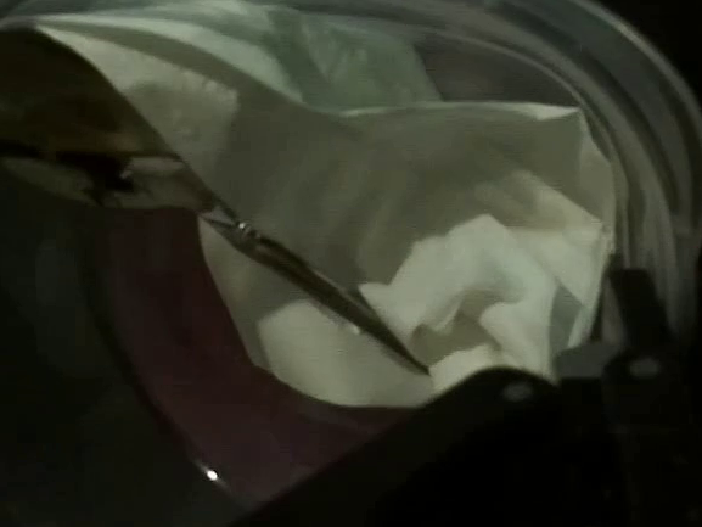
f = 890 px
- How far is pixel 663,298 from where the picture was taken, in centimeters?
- 15.6 cm
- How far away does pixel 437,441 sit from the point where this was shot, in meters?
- 0.110 m
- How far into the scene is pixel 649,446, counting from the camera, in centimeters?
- 9.8 cm
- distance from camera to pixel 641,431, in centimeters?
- 10.3 cm
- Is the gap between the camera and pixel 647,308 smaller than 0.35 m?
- Yes
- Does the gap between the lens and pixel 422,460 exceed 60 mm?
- Yes
